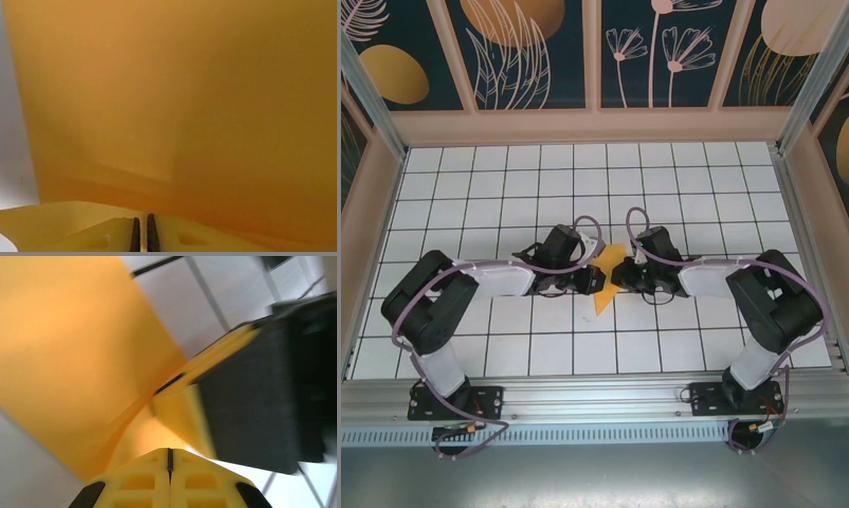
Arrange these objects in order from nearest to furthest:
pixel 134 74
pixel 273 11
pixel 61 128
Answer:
pixel 273 11, pixel 134 74, pixel 61 128

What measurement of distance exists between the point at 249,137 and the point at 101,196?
0.050 m

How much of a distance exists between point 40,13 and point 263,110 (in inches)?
2.66

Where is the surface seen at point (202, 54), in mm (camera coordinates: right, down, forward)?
(7, -14, 89)

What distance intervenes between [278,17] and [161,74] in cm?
2.9

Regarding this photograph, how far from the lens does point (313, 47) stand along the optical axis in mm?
76

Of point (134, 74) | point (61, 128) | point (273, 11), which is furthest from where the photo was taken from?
point (61, 128)

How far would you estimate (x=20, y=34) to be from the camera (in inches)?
5.06

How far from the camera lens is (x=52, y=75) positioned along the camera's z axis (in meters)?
0.123

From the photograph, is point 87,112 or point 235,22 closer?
point 235,22

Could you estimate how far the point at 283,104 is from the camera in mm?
82

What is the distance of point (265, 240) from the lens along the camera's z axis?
0.092 meters

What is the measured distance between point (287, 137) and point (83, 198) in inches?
2.56

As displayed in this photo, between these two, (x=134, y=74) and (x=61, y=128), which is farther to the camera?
(x=61, y=128)

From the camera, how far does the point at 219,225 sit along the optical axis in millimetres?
98

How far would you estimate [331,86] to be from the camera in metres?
0.076

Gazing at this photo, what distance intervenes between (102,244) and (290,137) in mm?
37

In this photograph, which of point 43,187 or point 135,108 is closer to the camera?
point 135,108

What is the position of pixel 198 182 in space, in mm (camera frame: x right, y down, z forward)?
(6, 11, 99)

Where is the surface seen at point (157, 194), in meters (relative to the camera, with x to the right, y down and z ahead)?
(-0.003, 0.015, 0.108)

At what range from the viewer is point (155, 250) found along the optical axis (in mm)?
79

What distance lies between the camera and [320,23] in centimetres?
7.4
